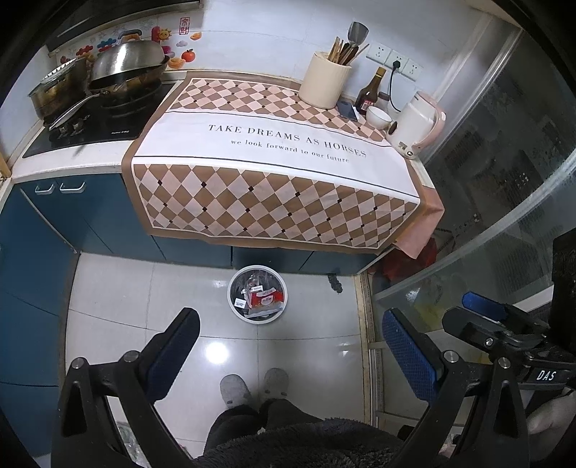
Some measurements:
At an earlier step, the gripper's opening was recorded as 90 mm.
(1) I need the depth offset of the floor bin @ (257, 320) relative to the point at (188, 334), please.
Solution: 0.738 metres, approximately.
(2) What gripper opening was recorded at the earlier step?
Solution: 90 mm
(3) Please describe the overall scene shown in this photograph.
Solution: The photograph shows a kitchen viewed from above through a wide-angle lens, with a counter covered by a patterned cloth, dark blue cabinets and a pale tiled floor. Cookware rests on a stove at the left, while a utensil holder, a bottle and a pitcher stand toward the right. Black gripper parts and a person's feet are visible near the bottom.
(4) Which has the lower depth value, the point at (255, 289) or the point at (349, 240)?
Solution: Looks like the point at (349, 240).
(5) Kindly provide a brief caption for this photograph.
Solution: Wide-angle view of a home kitchen
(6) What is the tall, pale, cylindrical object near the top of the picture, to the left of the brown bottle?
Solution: A utensil holder
